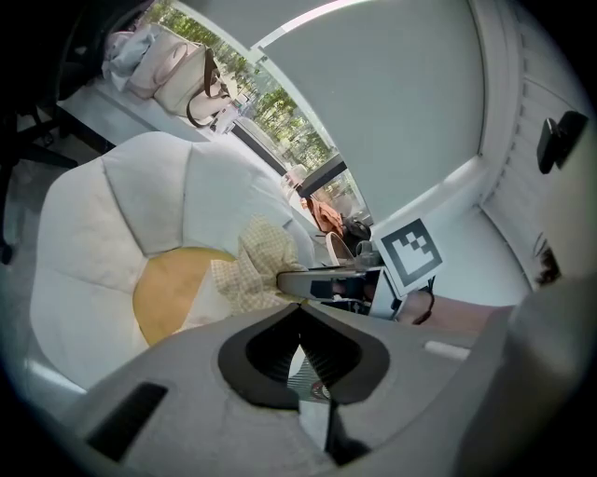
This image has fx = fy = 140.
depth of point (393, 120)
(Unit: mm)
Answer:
653 mm
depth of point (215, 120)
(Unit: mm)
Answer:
453 mm
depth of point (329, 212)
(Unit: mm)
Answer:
1107 mm
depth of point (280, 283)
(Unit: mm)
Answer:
187 mm
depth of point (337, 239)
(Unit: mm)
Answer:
1117 mm
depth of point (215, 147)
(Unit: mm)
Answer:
394 mm
